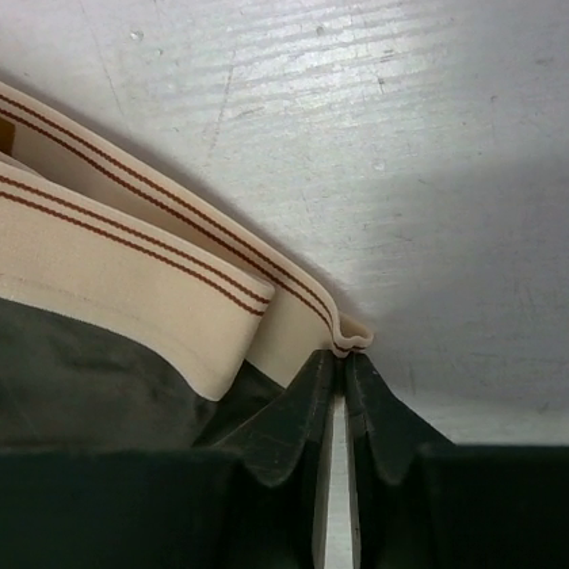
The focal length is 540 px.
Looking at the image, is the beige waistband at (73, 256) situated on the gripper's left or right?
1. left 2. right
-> 1. left
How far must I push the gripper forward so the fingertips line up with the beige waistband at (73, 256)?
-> 14 mm
